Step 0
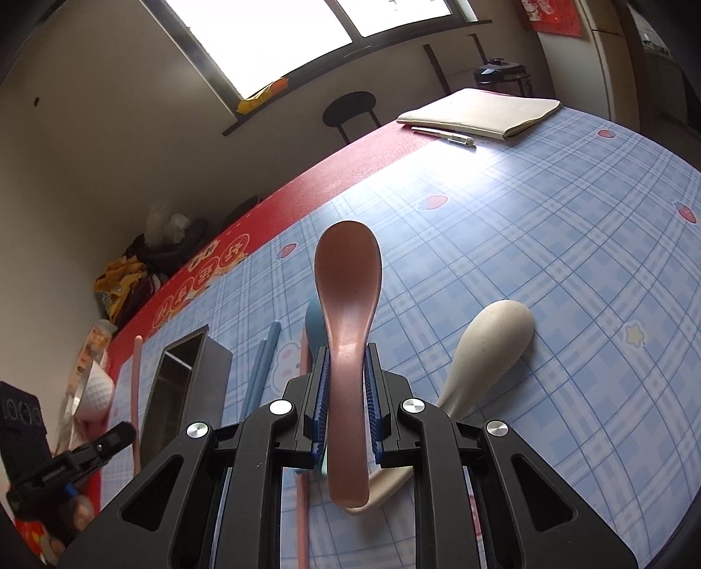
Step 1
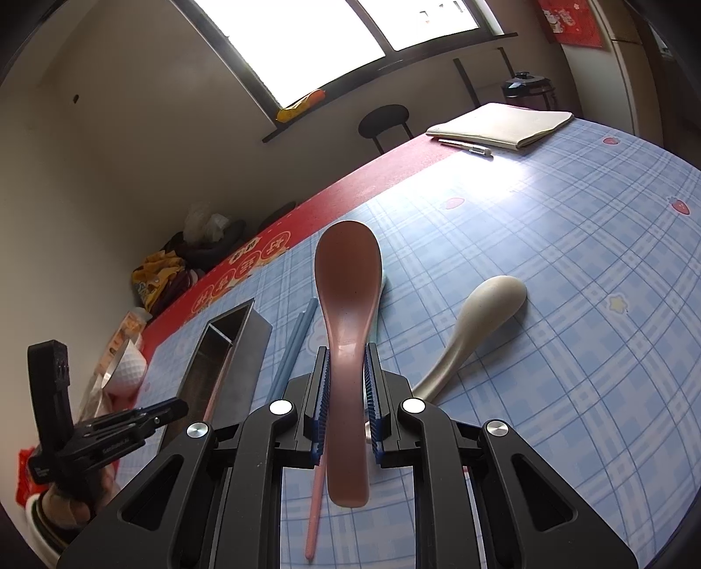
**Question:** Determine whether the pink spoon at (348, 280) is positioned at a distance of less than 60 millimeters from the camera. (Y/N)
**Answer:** N

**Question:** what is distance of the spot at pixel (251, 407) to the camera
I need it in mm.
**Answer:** approximately 228 millimeters

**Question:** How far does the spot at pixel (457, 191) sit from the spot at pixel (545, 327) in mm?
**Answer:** approximately 210 millimeters

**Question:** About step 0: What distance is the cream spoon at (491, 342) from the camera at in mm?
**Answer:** approximately 121 millimeters

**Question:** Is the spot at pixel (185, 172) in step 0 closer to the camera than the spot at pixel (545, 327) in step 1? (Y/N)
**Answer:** N

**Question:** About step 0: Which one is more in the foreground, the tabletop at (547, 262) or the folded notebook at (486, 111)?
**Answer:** the tabletop

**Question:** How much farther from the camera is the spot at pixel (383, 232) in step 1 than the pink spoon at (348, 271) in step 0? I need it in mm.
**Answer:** 170 millimeters

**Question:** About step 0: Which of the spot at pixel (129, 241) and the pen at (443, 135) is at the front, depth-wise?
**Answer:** the pen at (443, 135)

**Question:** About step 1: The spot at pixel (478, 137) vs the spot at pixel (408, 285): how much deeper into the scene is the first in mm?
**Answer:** approximately 102 millimeters

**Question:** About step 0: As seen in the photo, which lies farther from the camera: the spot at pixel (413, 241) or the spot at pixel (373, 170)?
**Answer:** the spot at pixel (373, 170)

